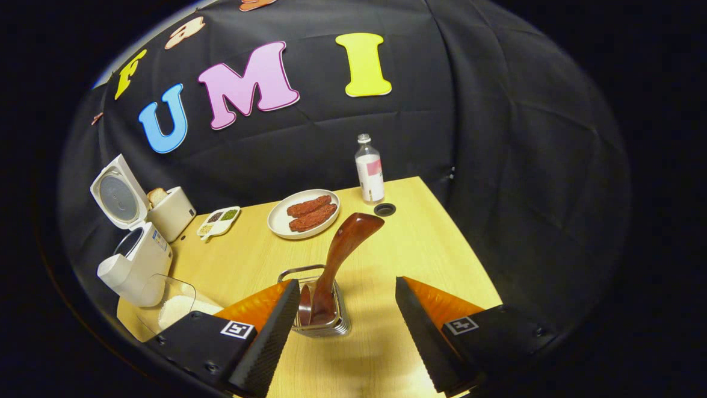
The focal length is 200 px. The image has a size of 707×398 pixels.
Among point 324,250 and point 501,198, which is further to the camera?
point 501,198

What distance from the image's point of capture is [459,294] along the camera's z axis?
21.7 centimetres

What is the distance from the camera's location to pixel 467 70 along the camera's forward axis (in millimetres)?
449

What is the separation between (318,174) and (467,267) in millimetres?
569

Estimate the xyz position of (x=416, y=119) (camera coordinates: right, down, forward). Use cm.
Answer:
(22.3, -31.5, 59.7)

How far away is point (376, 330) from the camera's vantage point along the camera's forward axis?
0.652 ft

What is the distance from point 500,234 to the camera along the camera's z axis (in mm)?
556

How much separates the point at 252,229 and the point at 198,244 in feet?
0.705

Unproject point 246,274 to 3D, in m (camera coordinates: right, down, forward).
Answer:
(-0.221, 0.179, 0.326)

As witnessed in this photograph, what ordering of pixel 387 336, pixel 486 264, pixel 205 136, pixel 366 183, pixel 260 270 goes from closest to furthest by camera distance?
pixel 387 336 < pixel 260 270 < pixel 366 183 < pixel 205 136 < pixel 486 264

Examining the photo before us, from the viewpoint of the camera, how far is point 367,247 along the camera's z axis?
1.144 feet

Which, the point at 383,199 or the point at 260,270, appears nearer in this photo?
the point at 260,270

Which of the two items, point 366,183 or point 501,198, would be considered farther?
point 501,198

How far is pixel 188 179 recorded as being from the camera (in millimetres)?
599

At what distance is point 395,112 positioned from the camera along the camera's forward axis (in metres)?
0.578

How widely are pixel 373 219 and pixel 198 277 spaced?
0.476 metres

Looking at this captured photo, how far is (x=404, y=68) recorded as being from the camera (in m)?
0.493

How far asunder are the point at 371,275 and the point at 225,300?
29.2cm

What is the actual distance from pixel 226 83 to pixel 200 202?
578mm

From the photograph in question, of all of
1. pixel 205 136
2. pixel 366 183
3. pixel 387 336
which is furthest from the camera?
pixel 205 136

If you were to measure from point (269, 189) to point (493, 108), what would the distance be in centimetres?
88.2

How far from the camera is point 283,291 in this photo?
11.7 cm

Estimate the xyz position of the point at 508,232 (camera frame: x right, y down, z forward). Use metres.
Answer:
(0.566, 0.140, 0.521)
